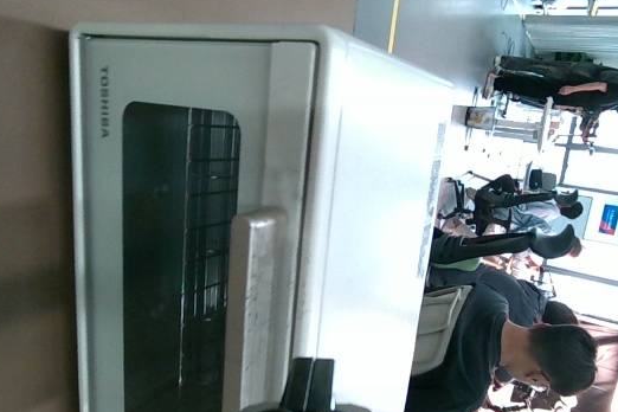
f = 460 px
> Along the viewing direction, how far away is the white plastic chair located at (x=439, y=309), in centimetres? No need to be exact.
Around 141 cm.
